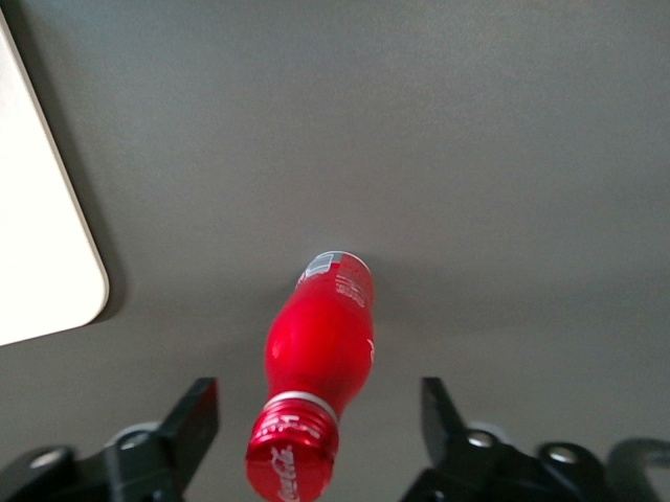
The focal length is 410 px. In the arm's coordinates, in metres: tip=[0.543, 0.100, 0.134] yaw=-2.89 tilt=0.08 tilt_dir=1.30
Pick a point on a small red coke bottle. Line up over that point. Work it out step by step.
Small red coke bottle: pixel (319, 347)
Spot straight below the gripper: (314, 390)
Offset right in the picture ~ 0.003 m
Offset up in the picture ~ 0.019 m
Picture right, in the arm's axes = (cos(yaw), sin(yaw)) = (cos(-2.89), sin(-2.89)) = (-0.969, -0.249)
Picture up, in the arm's axes = (-sin(yaw), cos(yaw)) = (0.249, -0.969)
Move = offset right * picture right + offset up * picture up = 0.003 * (-0.969, -0.249) + 0.019 * (0.249, -0.969) = (0.002, -0.019) m
New position = tip + move = (0.543, 0.100) + (0.002, -0.019) = (0.545, 0.081) m
Length of the move = sqrt(0.002**2 + (-0.019)**2) = 0.019 m
Lined up before moving (within 0.02 m)? 0.019 < 0.02, so yes
